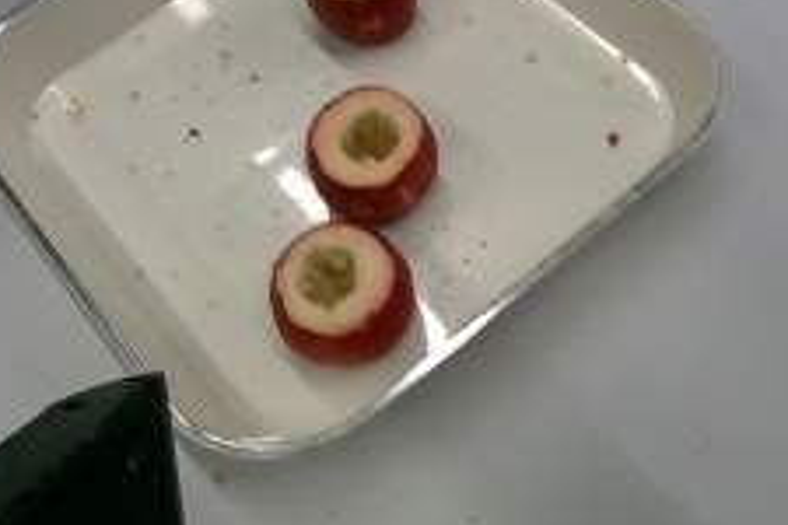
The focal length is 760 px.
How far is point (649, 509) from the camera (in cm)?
15.7
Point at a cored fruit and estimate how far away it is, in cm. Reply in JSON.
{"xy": [372, 141], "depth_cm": 17.9}
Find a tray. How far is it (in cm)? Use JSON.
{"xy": [145, 85], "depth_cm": 20.6}
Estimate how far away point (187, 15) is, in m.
0.215
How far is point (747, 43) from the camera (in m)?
0.201
